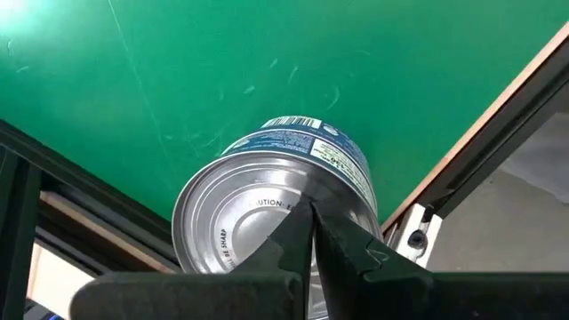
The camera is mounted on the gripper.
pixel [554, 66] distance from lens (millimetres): 117
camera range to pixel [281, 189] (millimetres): 110
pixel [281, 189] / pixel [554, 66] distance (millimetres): 123
